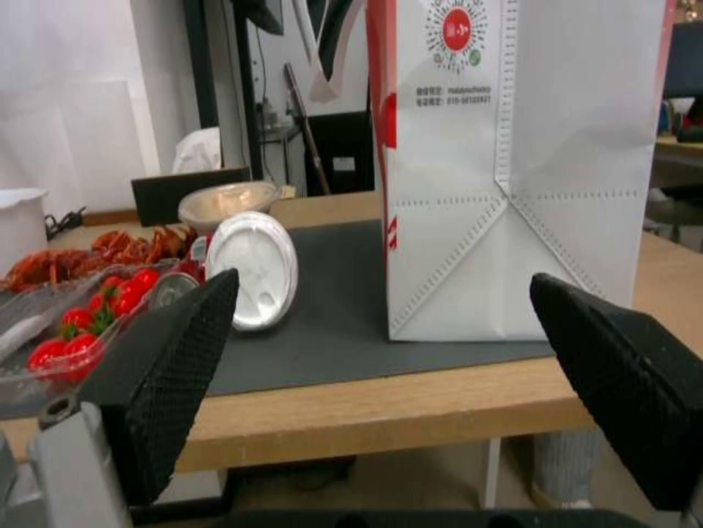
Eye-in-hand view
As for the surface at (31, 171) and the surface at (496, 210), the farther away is the surface at (31, 171).
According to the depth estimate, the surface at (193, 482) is 1057 mm from the camera.
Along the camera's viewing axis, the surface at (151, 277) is 418 mm out.
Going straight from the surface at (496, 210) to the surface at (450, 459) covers 1090 mm.
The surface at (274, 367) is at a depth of 288 mm.
